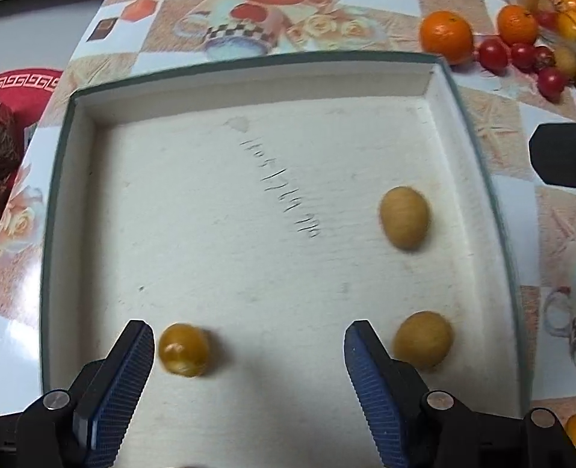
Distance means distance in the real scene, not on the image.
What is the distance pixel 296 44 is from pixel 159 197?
0.133m

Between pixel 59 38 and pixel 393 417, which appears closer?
pixel 393 417

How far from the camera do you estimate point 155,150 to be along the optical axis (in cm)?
19.2

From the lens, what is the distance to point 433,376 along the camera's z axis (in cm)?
15.9

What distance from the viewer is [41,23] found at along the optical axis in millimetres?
973

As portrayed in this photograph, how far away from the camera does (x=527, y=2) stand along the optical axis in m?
0.218

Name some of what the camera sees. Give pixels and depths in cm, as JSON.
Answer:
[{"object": "white tray", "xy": [444, 85], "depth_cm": 17.9}]

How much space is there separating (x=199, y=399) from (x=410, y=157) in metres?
0.163

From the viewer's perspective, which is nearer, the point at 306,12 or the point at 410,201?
the point at 410,201

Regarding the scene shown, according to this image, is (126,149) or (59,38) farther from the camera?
(59,38)

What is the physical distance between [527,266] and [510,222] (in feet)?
0.087

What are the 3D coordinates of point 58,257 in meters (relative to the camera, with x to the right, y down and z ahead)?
(-0.106, 0.011, 0.149)

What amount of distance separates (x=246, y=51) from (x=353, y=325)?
0.609 feet

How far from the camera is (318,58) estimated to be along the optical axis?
177 millimetres

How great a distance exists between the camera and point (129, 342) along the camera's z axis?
96mm

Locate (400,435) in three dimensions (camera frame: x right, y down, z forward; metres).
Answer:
(0.026, 0.044, 0.070)

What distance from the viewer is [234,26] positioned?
0.225m

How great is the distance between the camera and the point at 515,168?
0.195 meters
